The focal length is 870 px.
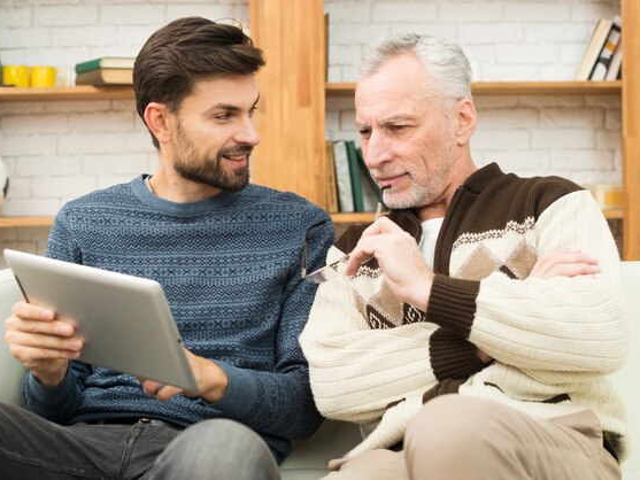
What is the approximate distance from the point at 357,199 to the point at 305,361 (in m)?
1.49

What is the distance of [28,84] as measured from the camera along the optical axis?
3.25m

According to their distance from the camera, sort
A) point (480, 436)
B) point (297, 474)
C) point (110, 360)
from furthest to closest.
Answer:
point (297, 474) > point (110, 360) > point (480, 436)

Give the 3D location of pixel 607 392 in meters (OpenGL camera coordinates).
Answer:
(0.48, -0.26, -1.47)

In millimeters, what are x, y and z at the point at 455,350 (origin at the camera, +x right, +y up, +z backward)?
(227, -185, -1461)

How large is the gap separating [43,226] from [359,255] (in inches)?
86.3

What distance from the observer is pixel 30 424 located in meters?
1.35

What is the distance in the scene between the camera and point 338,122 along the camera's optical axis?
338 cm

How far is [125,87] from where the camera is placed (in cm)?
310

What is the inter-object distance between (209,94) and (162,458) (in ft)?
2.95

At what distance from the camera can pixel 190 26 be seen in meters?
1.83

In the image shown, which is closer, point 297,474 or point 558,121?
point 297,474

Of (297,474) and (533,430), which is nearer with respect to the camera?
(533,430)

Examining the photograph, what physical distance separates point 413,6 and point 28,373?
225cm

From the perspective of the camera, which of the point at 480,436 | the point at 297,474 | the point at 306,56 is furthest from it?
the point at 306,56

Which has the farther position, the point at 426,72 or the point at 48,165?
the point at 48,165

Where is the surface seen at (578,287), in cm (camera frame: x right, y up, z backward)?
(40, -7, -135)

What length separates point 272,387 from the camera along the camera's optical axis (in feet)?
5.27

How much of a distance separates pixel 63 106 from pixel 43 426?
87.8 inches

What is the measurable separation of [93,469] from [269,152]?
5.66 feet

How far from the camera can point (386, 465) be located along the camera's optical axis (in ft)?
4.53

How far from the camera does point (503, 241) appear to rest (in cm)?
156

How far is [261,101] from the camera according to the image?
3015 mm
